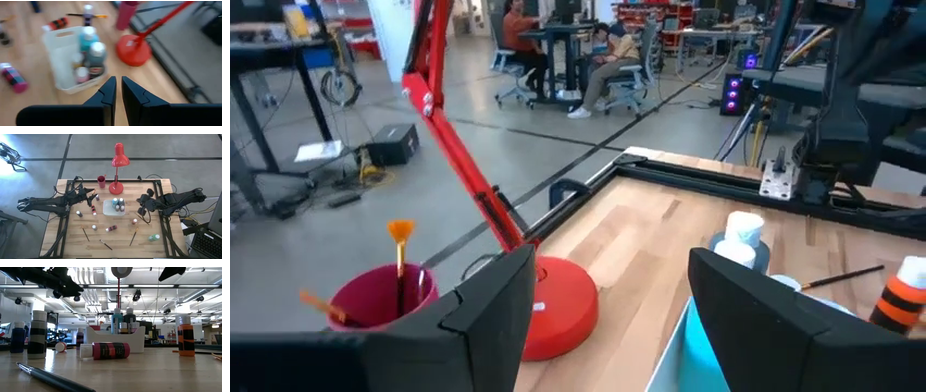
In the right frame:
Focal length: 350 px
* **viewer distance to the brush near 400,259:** 0.298 metres.
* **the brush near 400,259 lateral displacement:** Left 0.165 metres.
